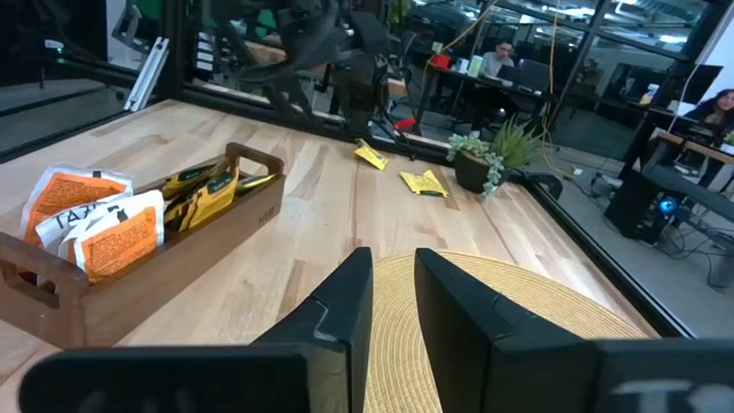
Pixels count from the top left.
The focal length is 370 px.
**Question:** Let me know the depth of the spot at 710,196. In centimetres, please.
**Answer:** From the lens, the spot at 710,196 is about 267.0 cm away.

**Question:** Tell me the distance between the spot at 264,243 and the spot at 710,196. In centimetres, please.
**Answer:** The vector from the spot at 264,243 to the spot at 710,196 has a length of 347.8 cm.

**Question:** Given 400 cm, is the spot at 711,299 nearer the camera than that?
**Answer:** Yes.

